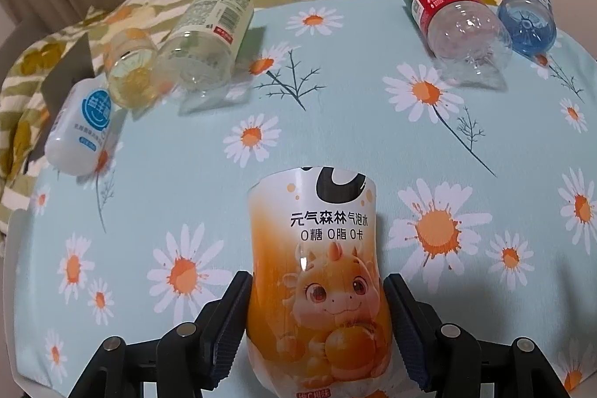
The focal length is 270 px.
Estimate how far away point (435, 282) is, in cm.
13.4
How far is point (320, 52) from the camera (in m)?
0.197
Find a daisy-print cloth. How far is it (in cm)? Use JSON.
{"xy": [515, 222], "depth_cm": 13.9}
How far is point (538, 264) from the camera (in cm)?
12.8
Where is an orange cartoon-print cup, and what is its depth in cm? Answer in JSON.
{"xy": [318, 321], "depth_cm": 8.2}
